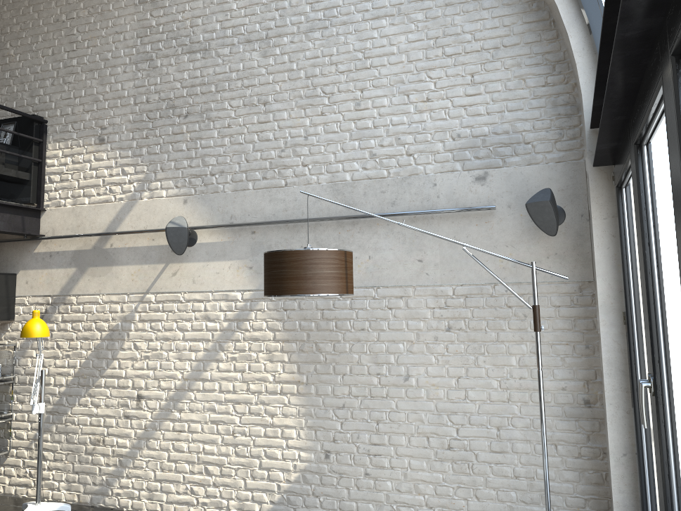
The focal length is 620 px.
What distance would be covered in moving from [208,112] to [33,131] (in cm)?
176

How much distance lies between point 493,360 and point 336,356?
1.11 metres

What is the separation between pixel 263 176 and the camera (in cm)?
485

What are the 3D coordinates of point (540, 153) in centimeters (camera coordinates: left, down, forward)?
(-134, -68, 415)

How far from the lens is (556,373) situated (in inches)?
159

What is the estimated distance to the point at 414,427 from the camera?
14.2 feet

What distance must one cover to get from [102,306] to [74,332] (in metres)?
0.38

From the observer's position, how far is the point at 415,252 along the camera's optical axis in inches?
173

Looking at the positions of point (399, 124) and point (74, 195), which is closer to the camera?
point (399, 124)

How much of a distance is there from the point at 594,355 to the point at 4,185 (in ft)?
16.8

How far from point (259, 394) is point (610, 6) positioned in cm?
360

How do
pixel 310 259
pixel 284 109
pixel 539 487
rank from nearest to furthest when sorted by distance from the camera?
1. pixel 310 259
2. pixel 539 487
3. pixel 284 109

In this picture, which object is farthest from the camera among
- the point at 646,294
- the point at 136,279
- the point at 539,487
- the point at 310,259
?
the point at 136,279

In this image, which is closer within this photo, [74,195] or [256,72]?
[256,72]

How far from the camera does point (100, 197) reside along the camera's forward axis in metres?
5.39

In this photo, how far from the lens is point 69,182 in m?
5.52

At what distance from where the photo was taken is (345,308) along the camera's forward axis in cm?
455

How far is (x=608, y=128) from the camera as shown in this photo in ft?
9.37

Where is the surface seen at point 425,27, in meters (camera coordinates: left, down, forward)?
(-0.62, -1.67, 4.47)

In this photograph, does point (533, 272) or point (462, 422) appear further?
point (462, 422)

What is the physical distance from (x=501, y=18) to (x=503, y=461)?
9.82ft

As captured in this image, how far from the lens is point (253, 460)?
473 cm

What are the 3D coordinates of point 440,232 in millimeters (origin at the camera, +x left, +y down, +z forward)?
(-696, -163, 4344)
